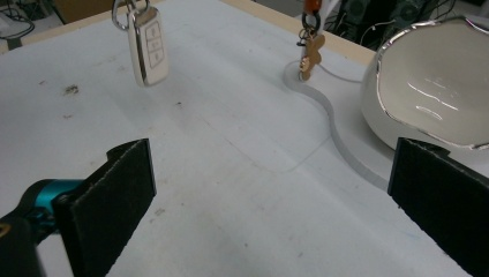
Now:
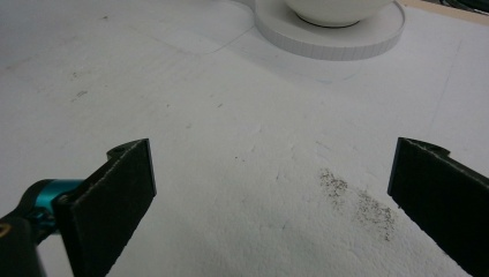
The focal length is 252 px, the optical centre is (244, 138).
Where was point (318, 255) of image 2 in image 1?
out of view
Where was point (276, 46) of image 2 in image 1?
[355, 172]
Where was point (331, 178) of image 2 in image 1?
out of view
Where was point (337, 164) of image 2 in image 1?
out of view
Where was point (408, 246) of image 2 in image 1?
out of view
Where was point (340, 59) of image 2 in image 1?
hidden
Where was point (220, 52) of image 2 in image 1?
[297, 172]
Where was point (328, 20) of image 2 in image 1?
hidden
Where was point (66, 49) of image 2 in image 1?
hidden
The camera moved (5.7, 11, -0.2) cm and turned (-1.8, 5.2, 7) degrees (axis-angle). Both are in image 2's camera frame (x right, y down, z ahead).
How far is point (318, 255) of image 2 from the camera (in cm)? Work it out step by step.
Match in image 1: out of view, so can't triangulate
Depth ≈ 13.6 cm
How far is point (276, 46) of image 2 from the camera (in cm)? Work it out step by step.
Match in image 1: (355, 172)
Lens distortion: small
With the camera's turn undone = (355, 172) rotated by (1.8, -5.2, -7) degrees = (331, 151)
Shift in y = 151 − 46 = 105 px
Pixels from centre = 151 − 138 = 13 px
Depth = (focal length × move down − pixels from centre × move ahead) ÷ shift = (252 × 11 − 13 × (-0.2)) ÷ 105 = (2772 − (-2.6)) ÷ 105 = 2774.6 ÷ 105 = 26.4 cm
